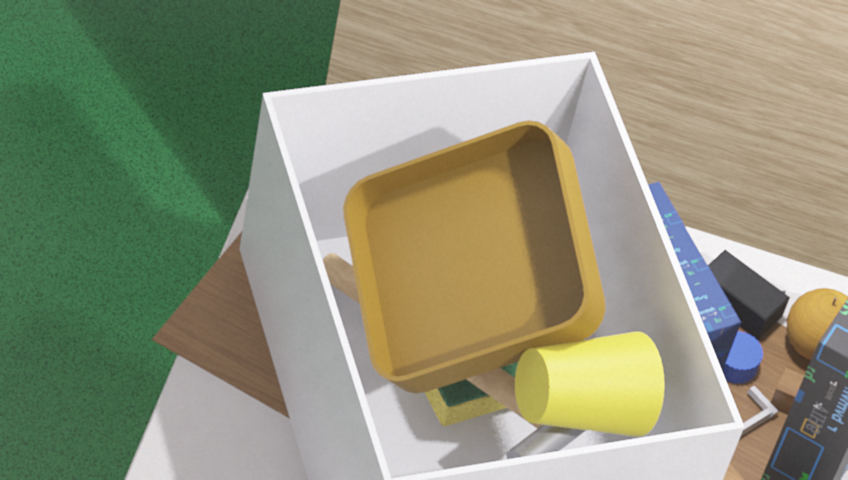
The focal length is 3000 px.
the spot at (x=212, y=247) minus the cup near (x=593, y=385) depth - 1.1 meters
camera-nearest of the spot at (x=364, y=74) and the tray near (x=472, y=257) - the tray near (x=472, y=257)
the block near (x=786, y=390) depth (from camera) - 2.7 meters
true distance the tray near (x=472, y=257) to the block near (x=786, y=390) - 0.3 meters
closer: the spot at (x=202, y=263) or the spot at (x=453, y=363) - the spot at (x=453, y=363)
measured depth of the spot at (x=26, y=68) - 3.7 meters
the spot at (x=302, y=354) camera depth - 2.5 meters
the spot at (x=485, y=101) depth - 2.6 meters
